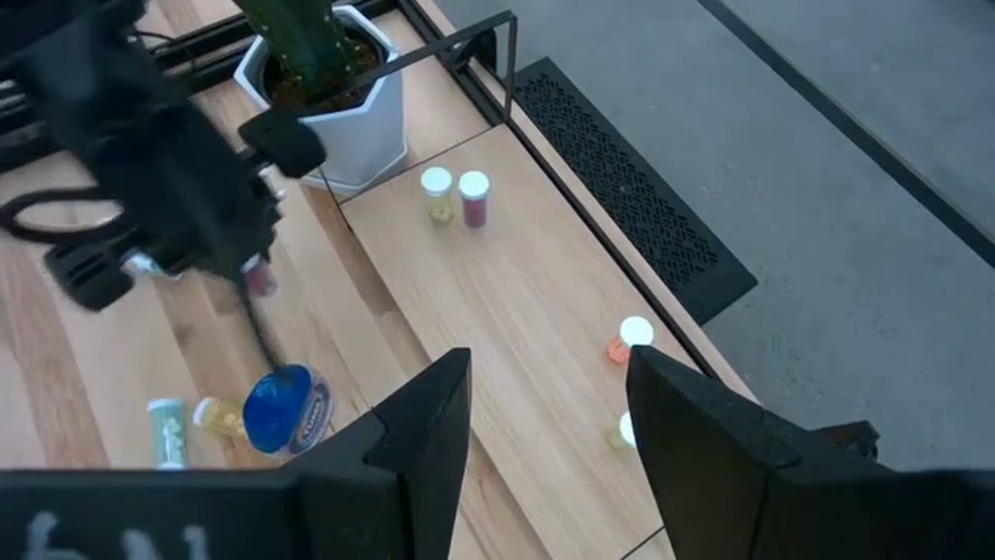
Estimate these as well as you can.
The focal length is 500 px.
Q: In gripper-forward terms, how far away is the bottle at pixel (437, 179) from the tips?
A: Roughly 35.1 cm.
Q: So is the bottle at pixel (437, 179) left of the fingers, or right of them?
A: Left.
